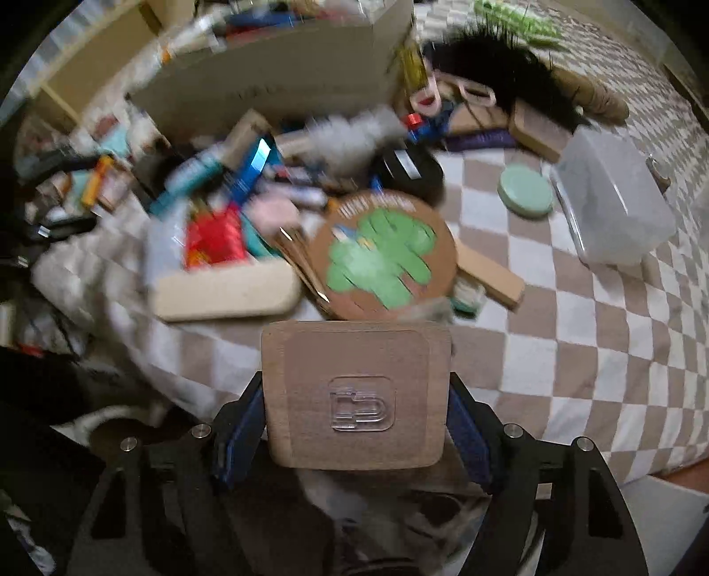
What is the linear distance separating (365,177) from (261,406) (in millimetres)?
165

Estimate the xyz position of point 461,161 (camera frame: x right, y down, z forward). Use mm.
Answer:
(87, -120, 193)

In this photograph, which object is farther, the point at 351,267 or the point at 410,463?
the point at 351,267

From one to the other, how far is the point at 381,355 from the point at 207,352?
139 millimetres

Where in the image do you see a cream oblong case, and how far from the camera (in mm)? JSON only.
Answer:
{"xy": [221, 292], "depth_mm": 166}

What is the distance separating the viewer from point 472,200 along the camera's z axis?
18.3cm

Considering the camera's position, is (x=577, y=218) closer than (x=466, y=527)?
Yes

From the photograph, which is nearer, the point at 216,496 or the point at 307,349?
the point at 216,496

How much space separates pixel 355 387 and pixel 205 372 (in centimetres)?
13.3

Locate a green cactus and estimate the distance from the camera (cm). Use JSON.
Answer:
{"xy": [385, 257], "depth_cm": 15.9}

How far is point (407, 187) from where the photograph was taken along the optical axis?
17.3 cm

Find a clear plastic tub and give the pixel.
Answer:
(616, 199)

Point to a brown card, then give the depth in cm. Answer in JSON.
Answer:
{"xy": [354, 354], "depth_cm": 10.0}

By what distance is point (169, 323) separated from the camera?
0.182 meters

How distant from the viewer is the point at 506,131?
7.47 inches

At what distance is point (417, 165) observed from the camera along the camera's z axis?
0.173m

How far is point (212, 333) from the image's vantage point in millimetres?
175

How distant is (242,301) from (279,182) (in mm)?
101

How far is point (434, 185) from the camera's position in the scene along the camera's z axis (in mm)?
174

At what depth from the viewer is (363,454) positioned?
9.5cm

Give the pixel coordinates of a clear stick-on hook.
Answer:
[361,406]

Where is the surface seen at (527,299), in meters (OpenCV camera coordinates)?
(0.111, -0.004, 0.154)

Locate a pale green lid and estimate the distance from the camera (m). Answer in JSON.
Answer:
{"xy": [524, 190], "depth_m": 0.170}
